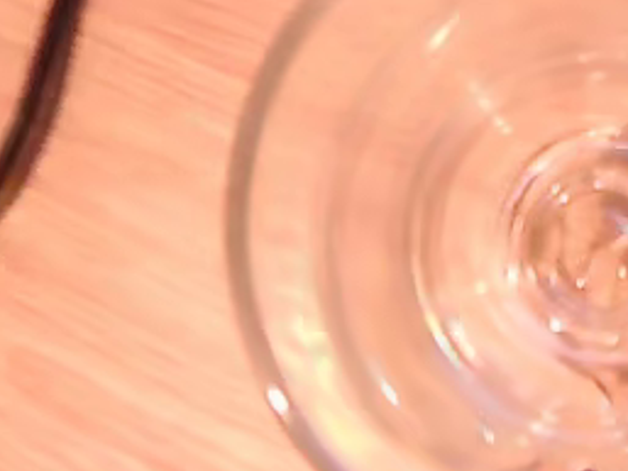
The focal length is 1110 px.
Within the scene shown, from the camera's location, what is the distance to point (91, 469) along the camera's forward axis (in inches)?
9.89

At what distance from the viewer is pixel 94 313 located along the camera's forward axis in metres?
0.25

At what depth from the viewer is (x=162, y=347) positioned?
0.24 meters

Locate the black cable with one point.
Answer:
(25, 120)

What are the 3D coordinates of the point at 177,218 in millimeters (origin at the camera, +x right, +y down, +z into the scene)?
(-28, -3, 240)

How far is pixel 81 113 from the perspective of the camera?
24.8cm

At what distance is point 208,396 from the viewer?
0.785ft

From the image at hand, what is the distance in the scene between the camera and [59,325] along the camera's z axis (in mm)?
253

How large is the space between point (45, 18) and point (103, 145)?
0.03 meters

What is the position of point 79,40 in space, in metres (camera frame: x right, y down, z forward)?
(-0.048, -0.040, 0.247)

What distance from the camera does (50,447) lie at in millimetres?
255

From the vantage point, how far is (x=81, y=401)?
0.25 m

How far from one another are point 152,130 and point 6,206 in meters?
0.04

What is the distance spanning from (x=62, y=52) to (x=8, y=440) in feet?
0.28
